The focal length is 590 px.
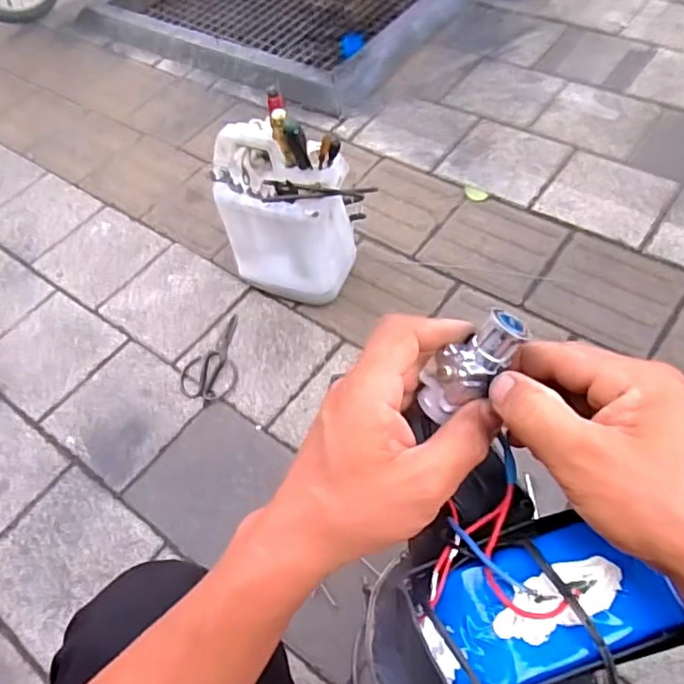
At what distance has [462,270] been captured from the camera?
1.248 meters

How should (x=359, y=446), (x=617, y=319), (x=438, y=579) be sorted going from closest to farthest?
(x=359, y=446) < (x=438, y=579) < (x=617, y=319)

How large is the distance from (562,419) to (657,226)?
44.87 inches

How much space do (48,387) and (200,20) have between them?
1445 mm

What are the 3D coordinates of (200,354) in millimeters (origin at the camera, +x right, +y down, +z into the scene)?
(-285, 26, 1184)

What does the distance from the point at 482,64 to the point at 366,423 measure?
155.3cm

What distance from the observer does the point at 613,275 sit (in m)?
1.193

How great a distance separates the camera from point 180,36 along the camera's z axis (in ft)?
5.816

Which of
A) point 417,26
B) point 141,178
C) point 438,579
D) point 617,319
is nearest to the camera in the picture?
point 438,579

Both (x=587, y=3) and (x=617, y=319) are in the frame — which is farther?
(x=587, y=3)

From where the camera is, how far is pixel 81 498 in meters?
1.030

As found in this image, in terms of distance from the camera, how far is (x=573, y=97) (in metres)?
1.501

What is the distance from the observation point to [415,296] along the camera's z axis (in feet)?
4.007

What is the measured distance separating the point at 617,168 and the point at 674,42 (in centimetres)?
47.5

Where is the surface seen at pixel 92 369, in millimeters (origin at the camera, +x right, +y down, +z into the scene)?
(-505, 56, 1186)

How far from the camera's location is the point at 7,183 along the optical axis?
5.086 ft

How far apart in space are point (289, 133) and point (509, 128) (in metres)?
0.791

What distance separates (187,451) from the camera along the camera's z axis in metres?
1.066

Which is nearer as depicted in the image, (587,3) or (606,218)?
(606,218)

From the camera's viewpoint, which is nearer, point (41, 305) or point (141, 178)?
point (41, 305)

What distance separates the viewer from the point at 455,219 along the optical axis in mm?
1323

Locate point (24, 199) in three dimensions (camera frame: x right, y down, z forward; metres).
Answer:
(-0.817, -0.367, 1.508)

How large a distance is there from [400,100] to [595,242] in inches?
25.80
